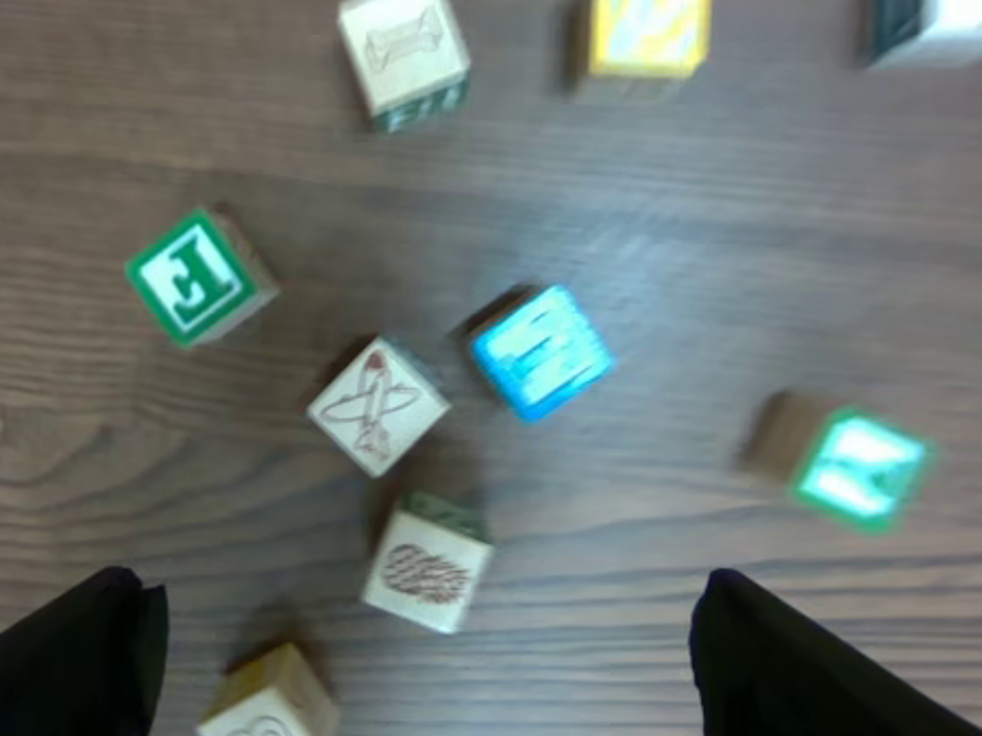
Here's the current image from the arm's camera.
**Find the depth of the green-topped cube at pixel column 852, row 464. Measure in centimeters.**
I'd say 20.1cm.

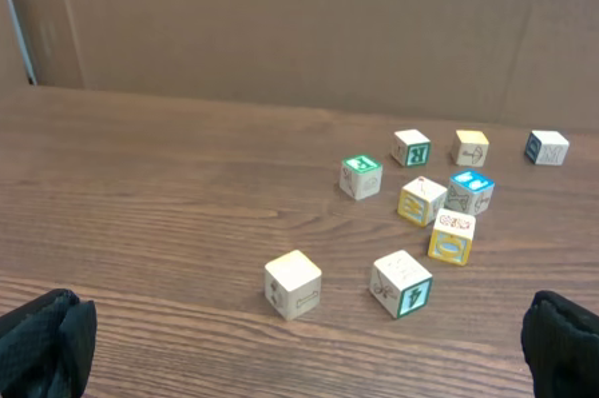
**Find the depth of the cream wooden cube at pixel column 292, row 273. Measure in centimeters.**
I'd say 29.6cm.

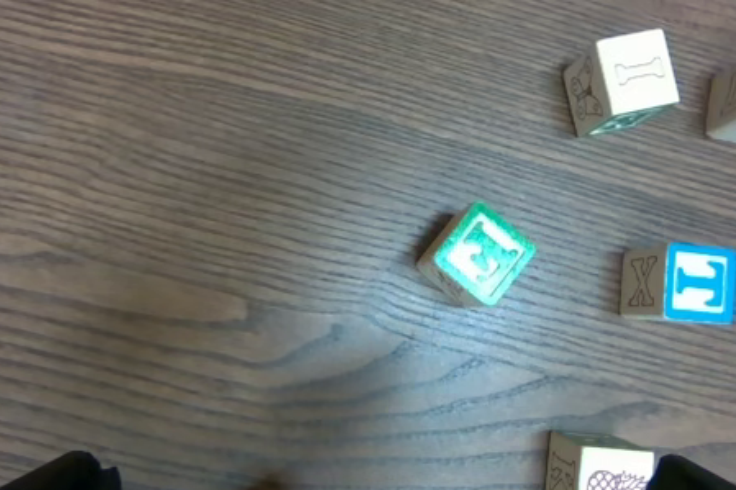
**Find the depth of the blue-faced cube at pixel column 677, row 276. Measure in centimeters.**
I'd say 20.9cm.

